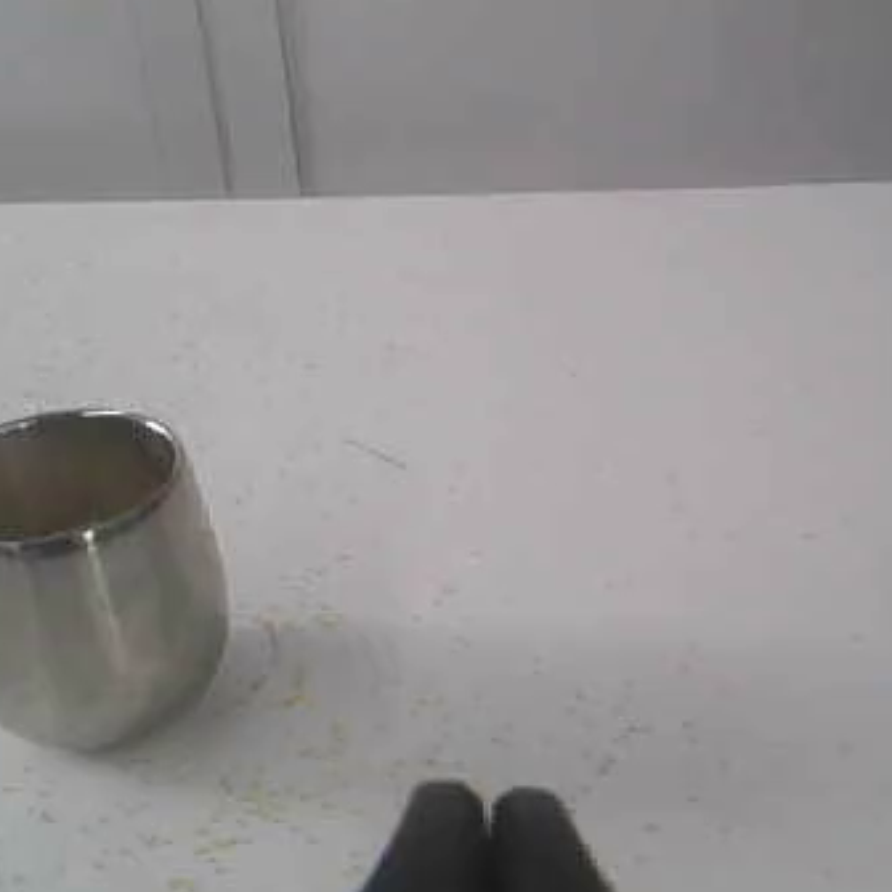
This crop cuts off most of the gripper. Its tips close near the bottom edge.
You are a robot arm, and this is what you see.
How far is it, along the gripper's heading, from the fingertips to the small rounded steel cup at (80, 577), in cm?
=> 20.0 centimeters
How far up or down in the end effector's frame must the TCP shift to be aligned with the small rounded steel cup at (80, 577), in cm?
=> 5.1 centimeters down
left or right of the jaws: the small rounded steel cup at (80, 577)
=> Left
